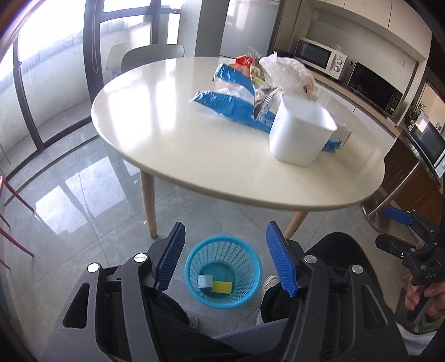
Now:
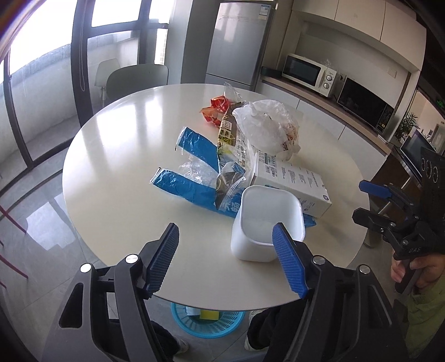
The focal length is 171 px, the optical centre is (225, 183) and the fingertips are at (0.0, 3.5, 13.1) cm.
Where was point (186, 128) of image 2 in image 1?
[222, 64]
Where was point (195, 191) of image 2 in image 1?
[235, 104]
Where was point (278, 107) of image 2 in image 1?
[297, 64]
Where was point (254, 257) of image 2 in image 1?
[292, 155]
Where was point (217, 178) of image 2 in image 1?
[255, 93]
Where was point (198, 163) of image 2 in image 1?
[235, 86]
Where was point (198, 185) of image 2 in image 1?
[238, 99]
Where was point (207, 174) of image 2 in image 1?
[243, 94]
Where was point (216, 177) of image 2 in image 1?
[254, 93]
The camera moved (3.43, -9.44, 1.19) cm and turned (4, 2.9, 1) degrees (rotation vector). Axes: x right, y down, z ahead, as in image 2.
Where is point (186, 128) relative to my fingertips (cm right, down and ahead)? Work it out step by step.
In image 1: (222, 64)
Lens distortion: too large to triangulate
Depth by eye ~ 21.9 cm
Right of the camera ~ -5.3 cm
Down from the camera ~ -7.5 cm
From the fingertips = (right, down, depth) - fingertips = (-5.3, -7.5, 21.9) - (0.0, 3.5, 13.1) = (-5.3, -11.0, 8.8) cm
Between the fingers? no
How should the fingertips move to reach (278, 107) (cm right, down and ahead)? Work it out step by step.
In image 1: (297, 64)
Lens distortion: too large to triangulate
Depth by eye ~ 27.2 cm
Right of the camera ~ 9.5 cm
Down from the camera ~ -13.7 cm
From the fingertips = (right, down, depth) - fingertips = (9.5, -13.7, 27.2) - (0.0, 3.5, 13.1) = (9.5, -17.2, 14.1) cm
Between the fingers? no
